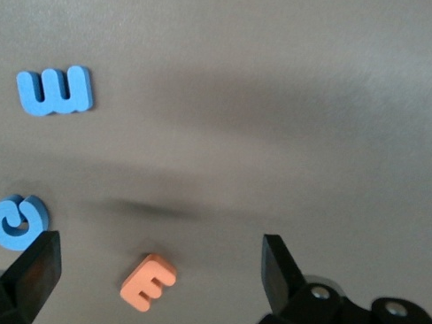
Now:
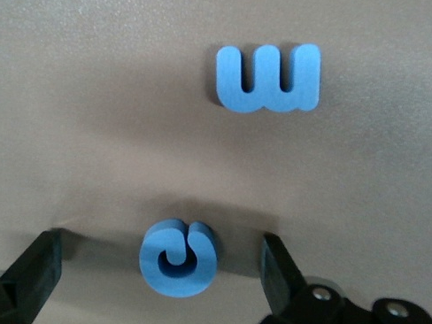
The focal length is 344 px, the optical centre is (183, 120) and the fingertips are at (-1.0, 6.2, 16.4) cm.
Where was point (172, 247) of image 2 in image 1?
[10, 214]
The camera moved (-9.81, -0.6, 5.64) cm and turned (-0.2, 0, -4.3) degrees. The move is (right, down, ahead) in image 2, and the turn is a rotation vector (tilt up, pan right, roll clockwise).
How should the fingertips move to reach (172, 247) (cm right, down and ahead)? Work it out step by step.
Same point in image 1: (10, 214)
Lens distortion: small
With the camera's turn undone = (10, 214) rotated by (0.2, 0, 4.3) degrees = (4, 199)
Shift in x = 4 - 172 = -168 px
Pixels from centre = 4 - 183 = -179 px
Depth = (focal length * move right - pixels from centre * move ahead) / shift = (344 * (-9.81) - (-179) * 5.64) / (-168) = (-3374.64 - (-1009.56)) / (-168) = -2365.08 / (-168) = 14.1 cm
Right of the camera = (x - centre x) * depth / focal length = (172 - 183) * 14.1 / 344 = -0.5 cm
Down from the camera = (y - centre y) * depth / focal length = (247 - 120) * 14.1 / 344 = 5.2 cm
From the fingertips = (right, down, depth) - fingertips = (-0.5, 5.2, 14.1) - (-1.0, 6.2, 16.4) = (0.5, -1.0, -2.3) cm
Would the fingertips close on that exact spot? maybe
